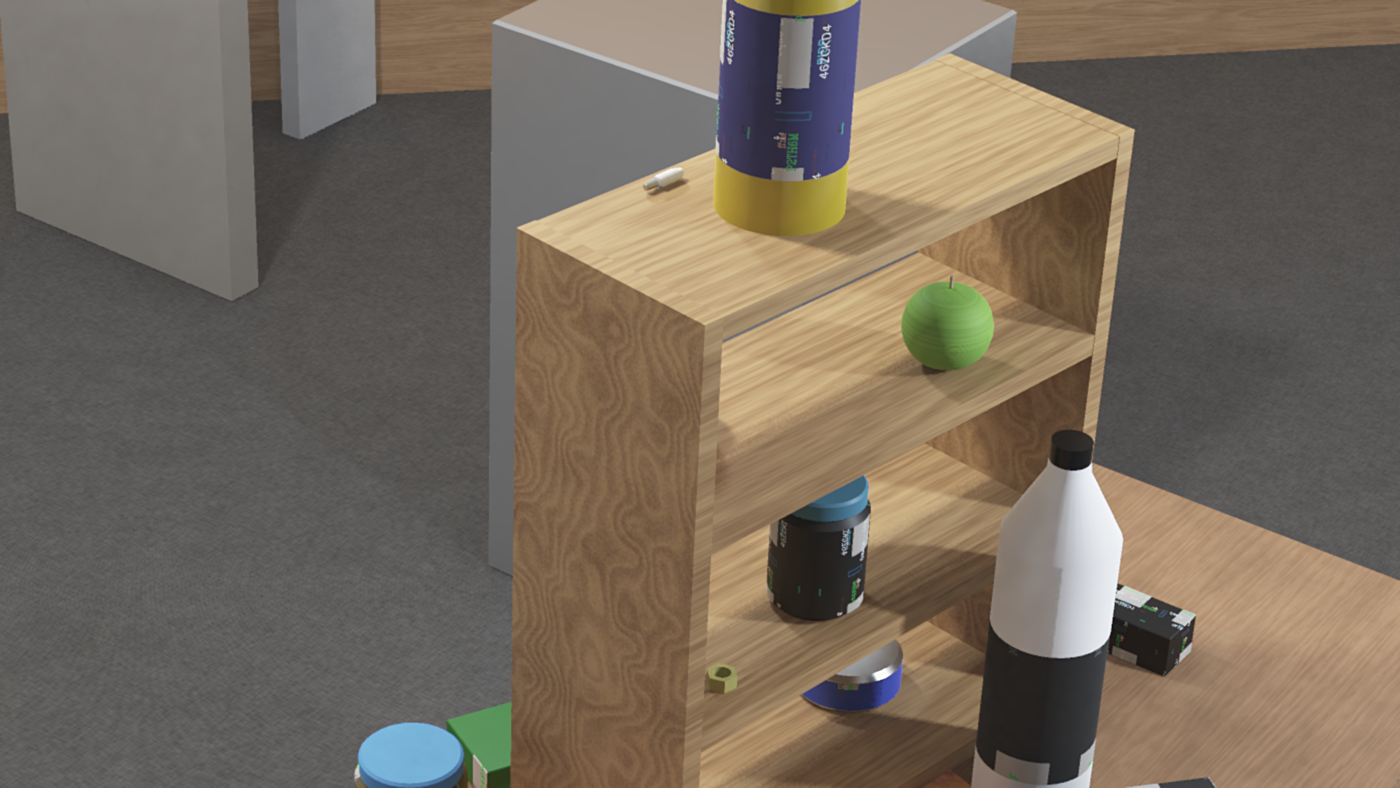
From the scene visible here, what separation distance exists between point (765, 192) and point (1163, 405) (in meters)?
2.540

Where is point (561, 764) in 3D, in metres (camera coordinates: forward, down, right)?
(2.092, 0.262, -0.098)

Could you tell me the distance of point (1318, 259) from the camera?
4.790m

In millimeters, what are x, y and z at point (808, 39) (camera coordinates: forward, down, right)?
(1855, -223, 68)

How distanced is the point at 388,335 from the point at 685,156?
3.713 feet

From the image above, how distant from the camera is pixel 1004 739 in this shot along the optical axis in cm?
217.0

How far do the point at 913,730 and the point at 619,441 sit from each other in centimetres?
47.2

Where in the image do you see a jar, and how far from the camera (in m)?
[821, 555], 2.073 m

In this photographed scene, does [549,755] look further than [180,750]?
No

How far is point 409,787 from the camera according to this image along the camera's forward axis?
79.81 inches

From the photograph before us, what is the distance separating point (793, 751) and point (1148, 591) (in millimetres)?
404

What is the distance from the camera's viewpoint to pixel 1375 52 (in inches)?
217.73

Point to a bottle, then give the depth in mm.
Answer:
(1049,628), 2108 mm

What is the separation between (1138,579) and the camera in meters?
2.496

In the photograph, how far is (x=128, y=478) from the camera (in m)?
4.072

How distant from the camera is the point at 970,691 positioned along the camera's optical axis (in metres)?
2.316

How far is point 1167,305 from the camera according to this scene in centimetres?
463.3

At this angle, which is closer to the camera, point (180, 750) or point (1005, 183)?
point (1005, 183)

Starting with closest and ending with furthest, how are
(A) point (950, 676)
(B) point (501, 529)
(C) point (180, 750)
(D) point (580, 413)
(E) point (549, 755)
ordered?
(D) point (580, 413), (E) point (549, 755), (A) point (950, 676), (C) point (180, 750), (B) point (501, 529)
